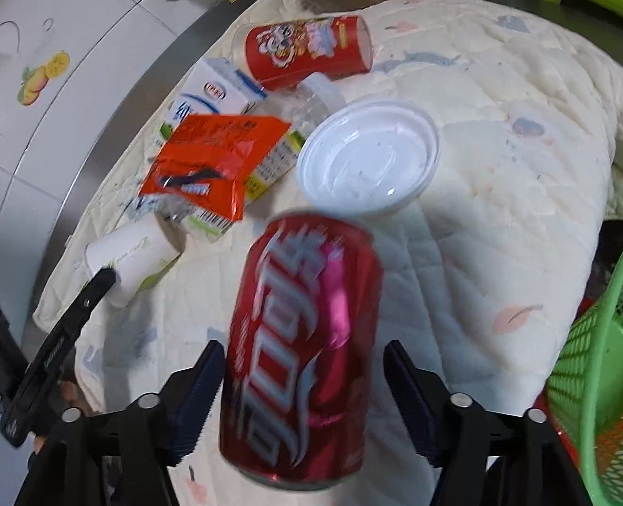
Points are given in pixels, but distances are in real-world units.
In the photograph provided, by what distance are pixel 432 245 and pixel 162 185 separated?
17.0cm

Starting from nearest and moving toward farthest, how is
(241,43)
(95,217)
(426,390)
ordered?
1. (426,390)
2. (241,43)
3. (95,217)

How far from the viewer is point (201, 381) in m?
0.080

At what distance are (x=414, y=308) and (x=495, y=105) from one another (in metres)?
0.151

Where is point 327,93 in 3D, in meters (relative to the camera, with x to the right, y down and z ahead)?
(0.013, -0.122, 0.193)

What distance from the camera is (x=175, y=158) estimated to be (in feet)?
0.562

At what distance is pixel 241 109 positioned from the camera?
203mm

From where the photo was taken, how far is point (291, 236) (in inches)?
3.78

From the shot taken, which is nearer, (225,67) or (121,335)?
(225,67)

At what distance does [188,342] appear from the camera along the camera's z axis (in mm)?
209

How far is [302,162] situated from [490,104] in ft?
0.470

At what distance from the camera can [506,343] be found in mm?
105

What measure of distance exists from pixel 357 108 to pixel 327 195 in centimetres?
7.3

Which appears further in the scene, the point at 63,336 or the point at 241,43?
the point at 241,43

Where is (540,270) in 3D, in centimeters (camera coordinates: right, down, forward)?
(11.3, 0.6, 10.7)

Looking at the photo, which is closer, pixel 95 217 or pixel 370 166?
pixel 370 166

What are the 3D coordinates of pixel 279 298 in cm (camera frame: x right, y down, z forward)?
(-1.0, 1.4, 8.8)

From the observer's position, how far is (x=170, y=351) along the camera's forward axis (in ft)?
0.711

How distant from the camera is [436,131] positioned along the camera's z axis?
0.165m

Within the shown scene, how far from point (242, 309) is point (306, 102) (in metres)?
0.183

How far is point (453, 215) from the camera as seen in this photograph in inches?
5.57

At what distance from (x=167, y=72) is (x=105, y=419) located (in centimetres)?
46.6

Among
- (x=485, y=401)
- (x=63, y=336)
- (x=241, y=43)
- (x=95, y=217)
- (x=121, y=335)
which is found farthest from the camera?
(x=95, y=217)
